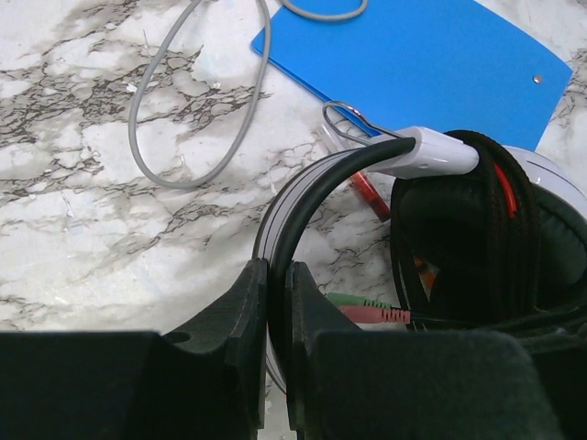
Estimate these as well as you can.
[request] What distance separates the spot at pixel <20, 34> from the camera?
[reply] 22.7 centimeters
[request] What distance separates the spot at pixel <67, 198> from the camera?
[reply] 21.8 centimeters
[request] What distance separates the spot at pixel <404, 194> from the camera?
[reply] 19.9 centimeters
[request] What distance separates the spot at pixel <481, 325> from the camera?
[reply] 18.2 centimeters
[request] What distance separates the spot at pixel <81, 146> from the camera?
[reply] 22.4 centimeters
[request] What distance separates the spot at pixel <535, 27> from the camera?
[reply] 33.8 centimeters
